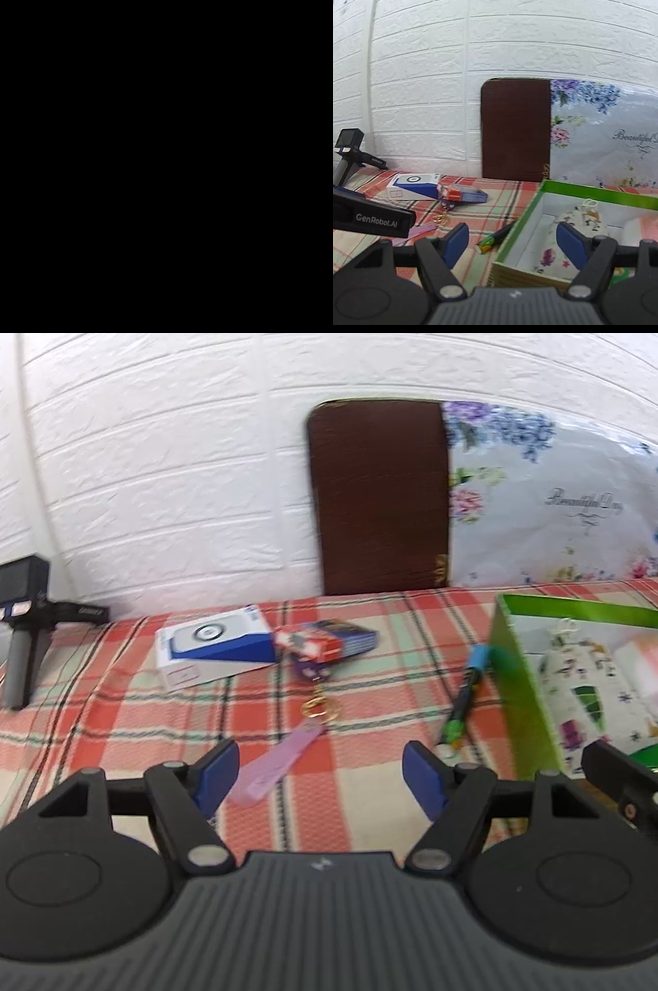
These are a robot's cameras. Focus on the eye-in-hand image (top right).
Q1. Which of these two is further from the camera: the green-rimmed box at pixel (612,192), the printed cloth pouch at pixel (580,220)?
A1. the green-rimmed box

Q2. Which of these two is further from the camera: the grey stand at pixel (346,153), the red-blue card pack at pixel (463,194)?
A2. the grey stand

Q3. Which of these two is further from the camera: the blue-white box at pixel (413,184), the pen at pixel (495,236)?
A3. the blue-white box

Q4. Which of these two is further from the camera: pixel (459,4), pixel (504,247)?
A4. pixel (459,4)

Q5. Which of these two is further from the camera: pixel (578,150), pixel (496,261)?
A5. pixel (578,150)

